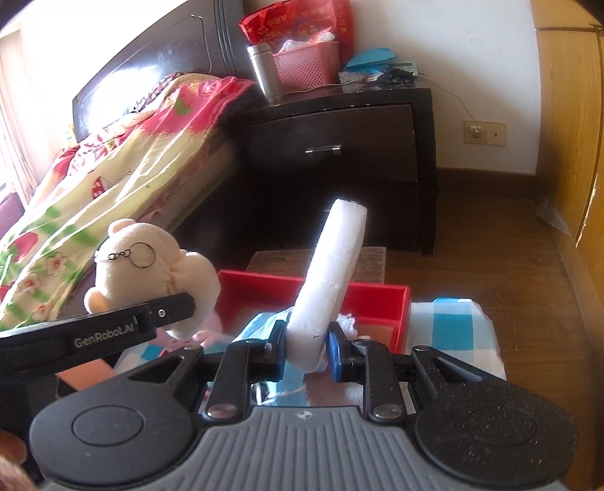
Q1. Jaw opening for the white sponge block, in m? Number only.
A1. 0.019

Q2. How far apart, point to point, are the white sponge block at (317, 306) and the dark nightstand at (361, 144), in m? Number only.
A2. 0.602

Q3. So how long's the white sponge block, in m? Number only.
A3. 0.084

